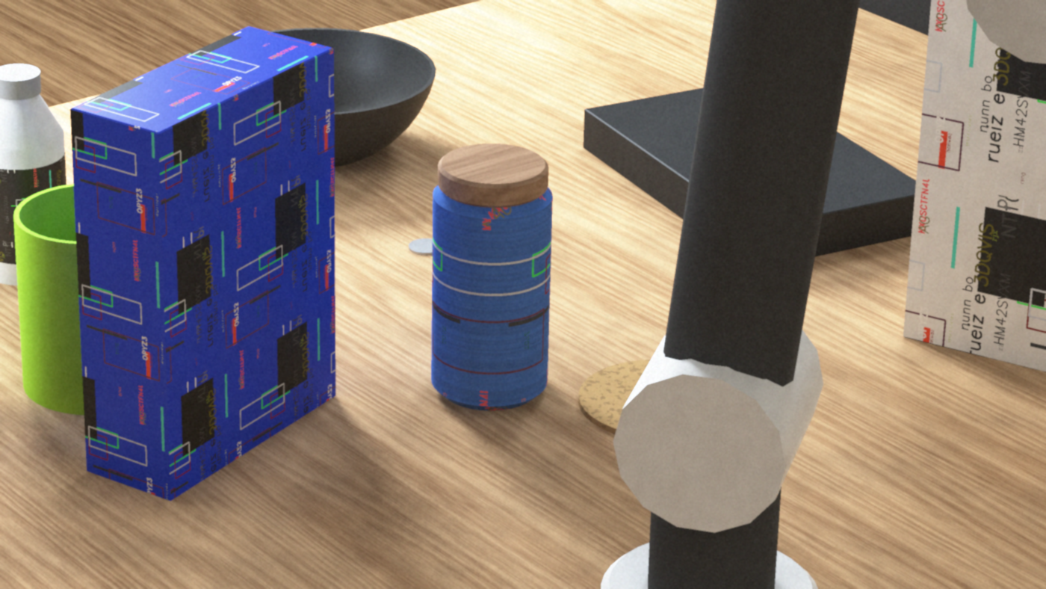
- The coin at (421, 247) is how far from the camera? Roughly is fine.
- 2.0 meters
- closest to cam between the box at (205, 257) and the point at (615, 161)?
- the box at (205, 257)
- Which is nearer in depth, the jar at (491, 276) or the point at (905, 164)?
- the jar at (491, 276)
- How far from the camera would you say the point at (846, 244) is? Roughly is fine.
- 2.0 meters
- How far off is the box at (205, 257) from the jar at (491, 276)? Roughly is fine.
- 0.2 meters
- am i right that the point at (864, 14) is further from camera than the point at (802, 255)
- yes
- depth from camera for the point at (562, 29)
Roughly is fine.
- 2.4 meters
